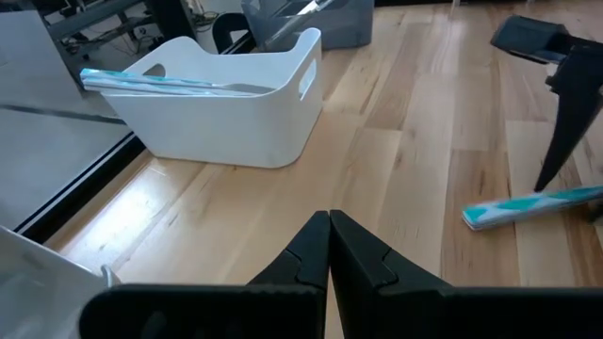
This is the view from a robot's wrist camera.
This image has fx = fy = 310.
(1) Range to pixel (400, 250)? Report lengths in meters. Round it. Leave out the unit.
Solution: 0.2
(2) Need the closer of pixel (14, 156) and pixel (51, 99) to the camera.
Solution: pixel (14, 156)
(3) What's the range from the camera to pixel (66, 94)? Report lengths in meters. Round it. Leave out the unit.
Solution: 2.8
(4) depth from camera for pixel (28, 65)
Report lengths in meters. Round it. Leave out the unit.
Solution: 2.8
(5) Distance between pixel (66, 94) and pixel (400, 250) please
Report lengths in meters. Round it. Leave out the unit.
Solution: 3.6
